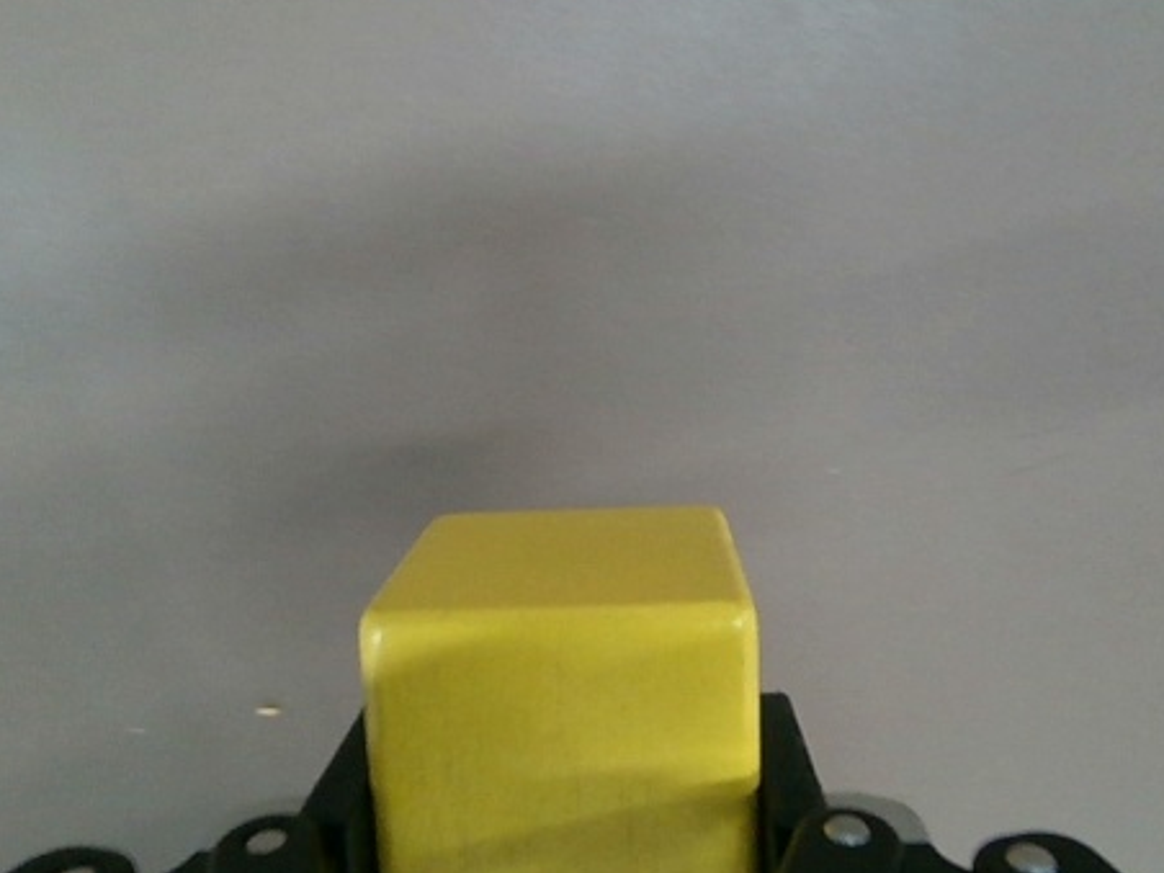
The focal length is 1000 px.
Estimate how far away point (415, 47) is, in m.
0.275
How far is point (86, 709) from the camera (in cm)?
33.0
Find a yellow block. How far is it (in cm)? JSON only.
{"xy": [562, 657], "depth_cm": 12.1}
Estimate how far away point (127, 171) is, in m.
0.282
